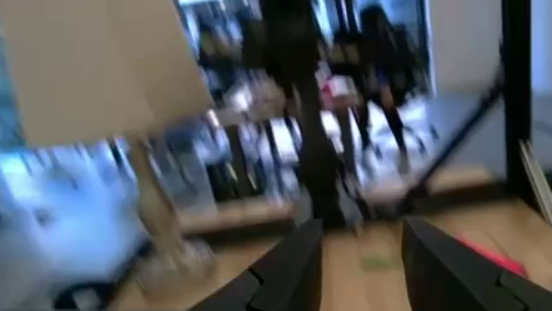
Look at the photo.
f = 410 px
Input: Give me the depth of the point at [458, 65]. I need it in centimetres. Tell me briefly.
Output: The distance from the camera to the point at [458, 65] is 416.7 cm.
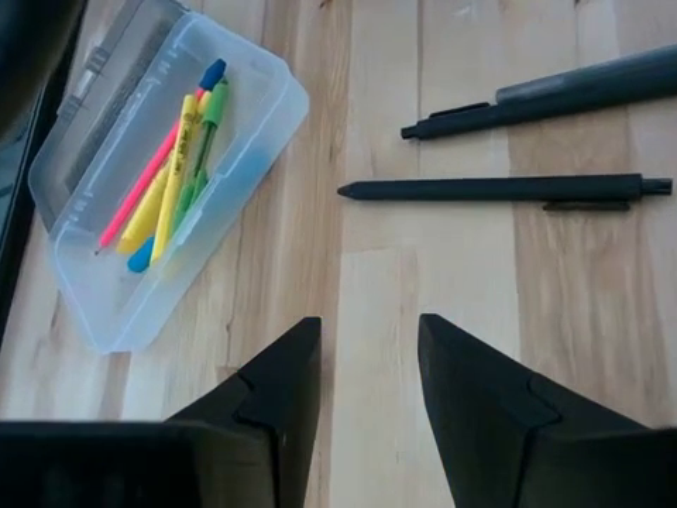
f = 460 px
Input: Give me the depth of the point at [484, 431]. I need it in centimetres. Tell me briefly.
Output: The distance from the camera to the point at [484, 431] is 7.1 cm.
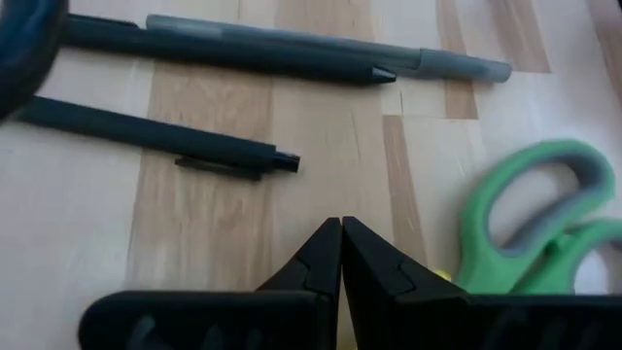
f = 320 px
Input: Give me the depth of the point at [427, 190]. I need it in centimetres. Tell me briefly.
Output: The distance from the camera to the point at [427, 190] is 11.7 cm.
